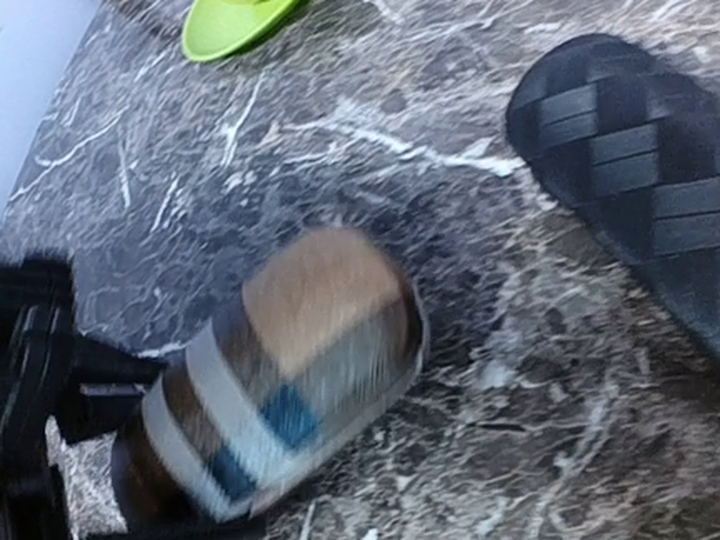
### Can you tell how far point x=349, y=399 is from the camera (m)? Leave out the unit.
0.17

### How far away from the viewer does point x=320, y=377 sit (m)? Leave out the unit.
0.17

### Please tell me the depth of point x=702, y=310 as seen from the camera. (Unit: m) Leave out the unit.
0.13

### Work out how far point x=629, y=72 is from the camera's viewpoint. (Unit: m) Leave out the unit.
0.16

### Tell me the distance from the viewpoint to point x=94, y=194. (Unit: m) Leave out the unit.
0.45

